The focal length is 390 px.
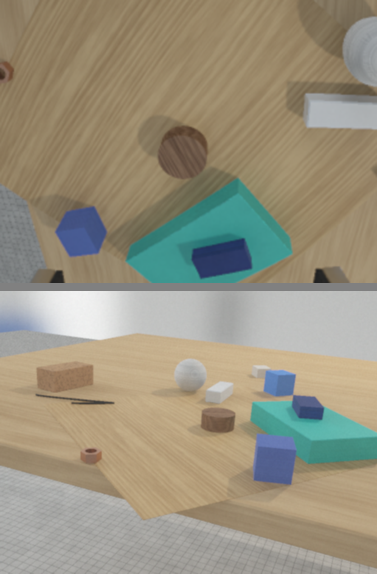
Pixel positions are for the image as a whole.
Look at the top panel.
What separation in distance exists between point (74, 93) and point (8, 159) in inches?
4.75

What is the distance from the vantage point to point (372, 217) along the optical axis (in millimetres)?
394

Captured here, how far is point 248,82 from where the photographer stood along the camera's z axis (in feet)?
1.12

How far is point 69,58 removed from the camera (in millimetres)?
345

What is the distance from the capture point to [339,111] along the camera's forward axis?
0.32 meters

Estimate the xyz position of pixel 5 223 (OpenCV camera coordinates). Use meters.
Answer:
(-0.710, 0.313, 1.376)

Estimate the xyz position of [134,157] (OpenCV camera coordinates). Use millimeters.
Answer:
(-54, 17, 387)

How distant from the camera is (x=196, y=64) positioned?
33.8 centimetres

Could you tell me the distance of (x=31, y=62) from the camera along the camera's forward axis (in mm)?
349

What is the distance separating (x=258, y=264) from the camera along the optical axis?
0.40 meters

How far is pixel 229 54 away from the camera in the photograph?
0.33 m

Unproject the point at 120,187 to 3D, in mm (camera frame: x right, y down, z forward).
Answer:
(-72, 48, 406)

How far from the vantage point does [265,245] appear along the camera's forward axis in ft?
1.27
